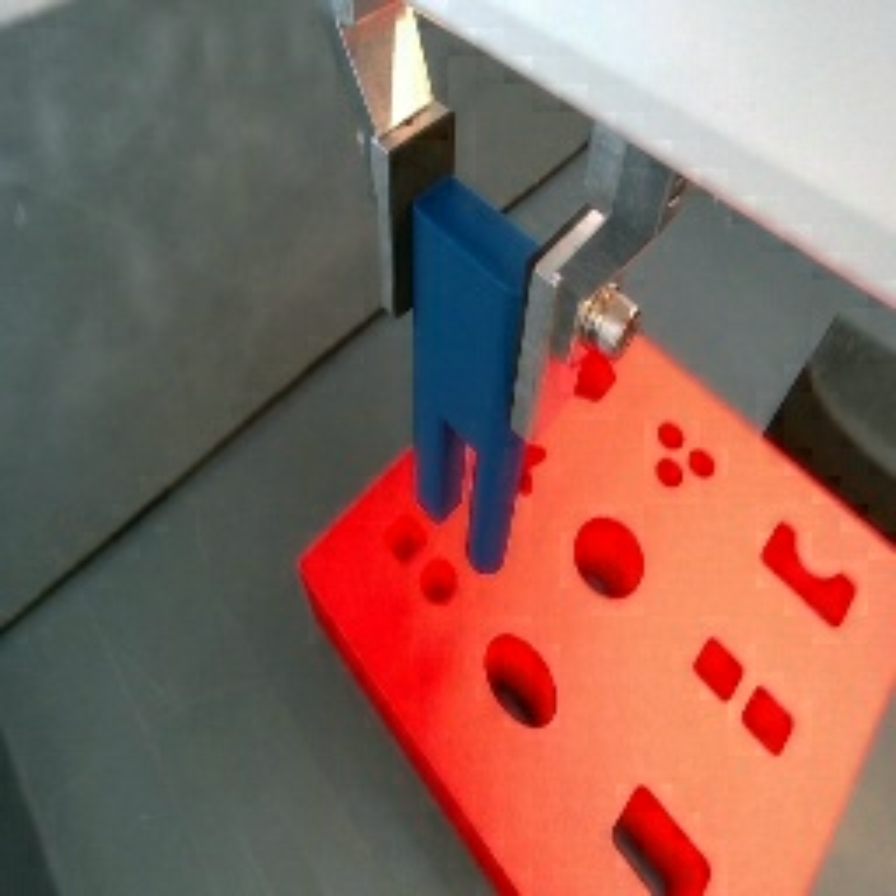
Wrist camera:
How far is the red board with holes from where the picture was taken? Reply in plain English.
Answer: The distance between the lens and the red board with holes is 25.5cm.
